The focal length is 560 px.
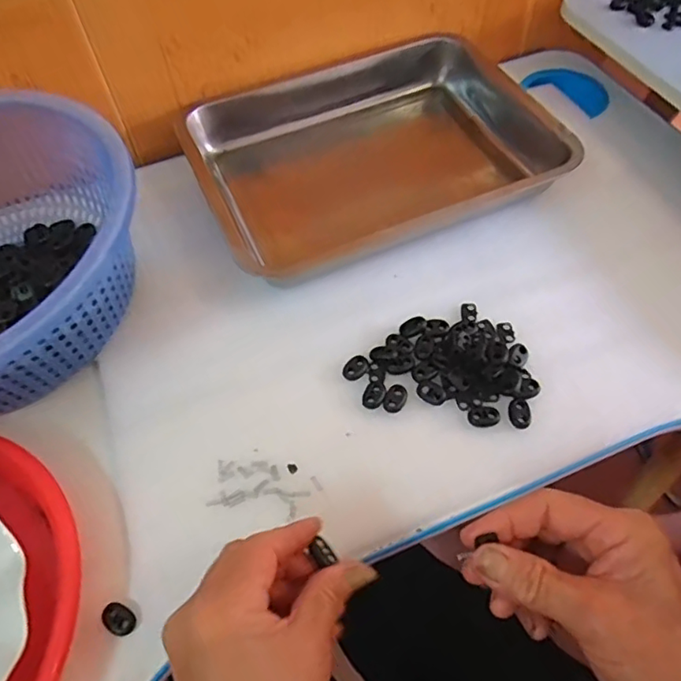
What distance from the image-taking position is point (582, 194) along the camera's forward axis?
0.52 meters

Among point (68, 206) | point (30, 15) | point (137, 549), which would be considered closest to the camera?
point (137, 549)

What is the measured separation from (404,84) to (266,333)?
1.138ft

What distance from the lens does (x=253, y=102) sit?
1.832ft

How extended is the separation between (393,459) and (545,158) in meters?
0.31

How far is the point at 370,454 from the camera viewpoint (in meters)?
0.38

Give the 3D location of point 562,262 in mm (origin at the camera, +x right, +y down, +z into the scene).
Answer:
(191, -68, 486)

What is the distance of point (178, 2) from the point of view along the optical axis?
494 mm

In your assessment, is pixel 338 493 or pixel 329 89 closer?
pixel 338 493

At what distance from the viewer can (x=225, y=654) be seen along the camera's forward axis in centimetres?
23.7

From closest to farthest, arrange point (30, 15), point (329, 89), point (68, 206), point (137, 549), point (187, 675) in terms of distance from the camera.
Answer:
1. point (187, 675)
2. point (137, 549)
3. point (30, 15)
4. point (68, 206)
5. point (329, 89)

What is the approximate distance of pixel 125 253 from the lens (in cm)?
42.8

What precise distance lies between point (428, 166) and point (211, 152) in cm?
21.5

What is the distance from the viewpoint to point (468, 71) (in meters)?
0.58

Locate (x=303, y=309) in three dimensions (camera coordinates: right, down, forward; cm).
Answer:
(-3.0, -2.5, 45.7)

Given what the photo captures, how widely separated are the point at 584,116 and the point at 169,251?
448 millimetres

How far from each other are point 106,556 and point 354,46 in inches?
20.24

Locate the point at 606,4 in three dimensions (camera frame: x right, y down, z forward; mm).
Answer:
(284, -359, 601)

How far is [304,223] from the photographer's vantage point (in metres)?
0.52

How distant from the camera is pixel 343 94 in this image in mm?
594

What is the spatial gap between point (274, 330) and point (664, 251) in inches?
13.39

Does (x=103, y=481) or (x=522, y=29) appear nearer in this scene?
(x=103, y=481)

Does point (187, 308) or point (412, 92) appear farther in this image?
point (412, 92)
